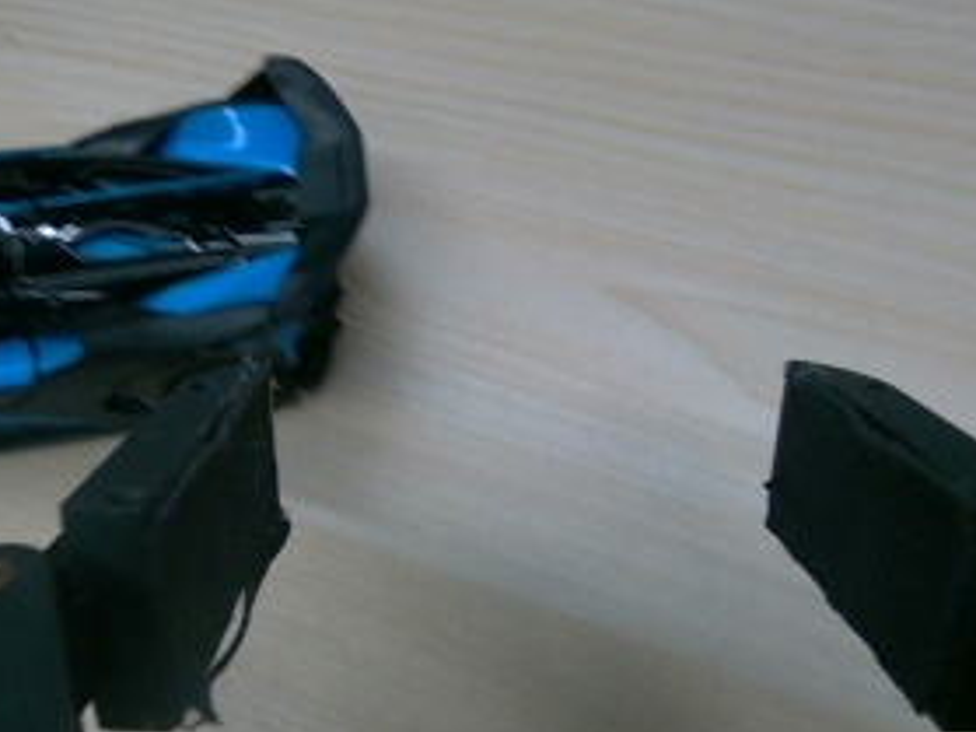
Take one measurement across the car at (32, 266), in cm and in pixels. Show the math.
Real span ≈ 5.9 cm
Opposite edges: (11, 152), (63, 431)
Span in the image = sqrt((63 - 11)^2 + (431 - 152)^2) = 284 px
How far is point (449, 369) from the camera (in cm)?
16.2
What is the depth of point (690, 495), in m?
0.14
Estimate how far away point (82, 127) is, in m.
0.20
